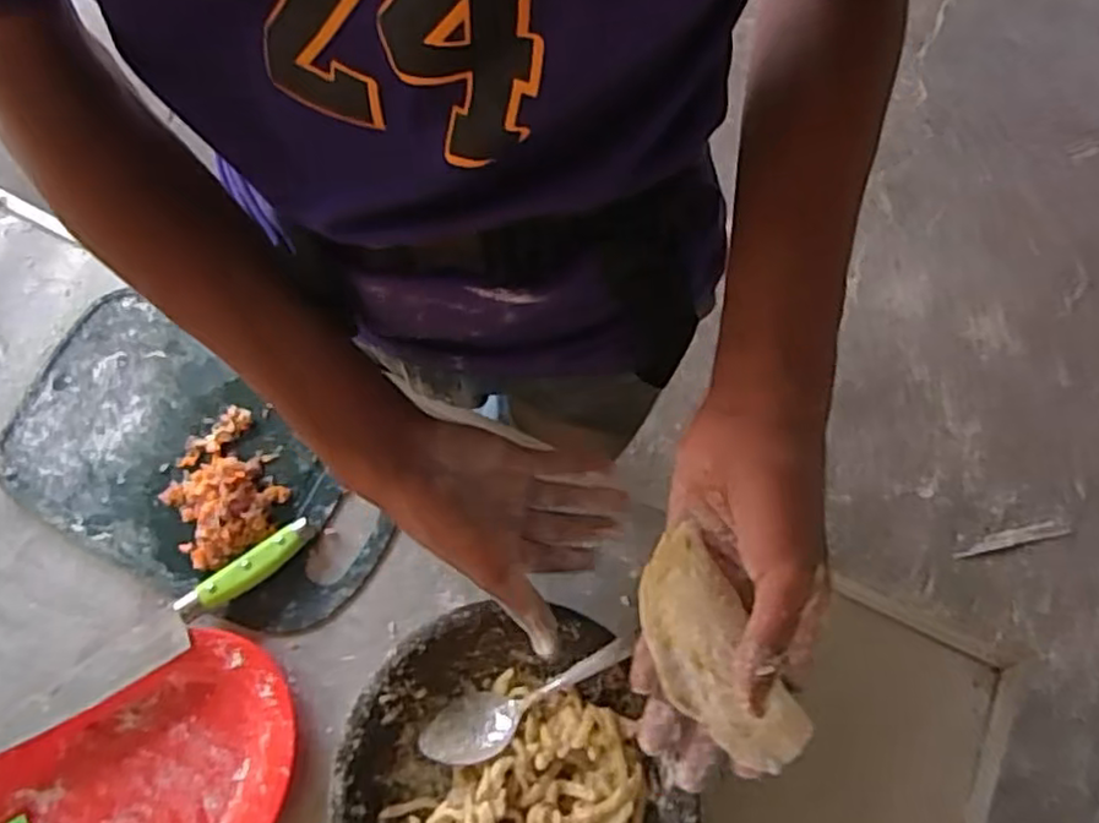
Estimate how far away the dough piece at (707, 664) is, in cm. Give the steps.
Edges: (660, 537), (788, 765)
Real size ≈ 11.8 cm
Apparent size = √((788 - 660)² + (765 - 537)²) = 261 px
Focal length ≈ 790 px
Distance from the camera = focal length · real size / apparent size = 790 · 11.8 / 261 = 35.7 cm
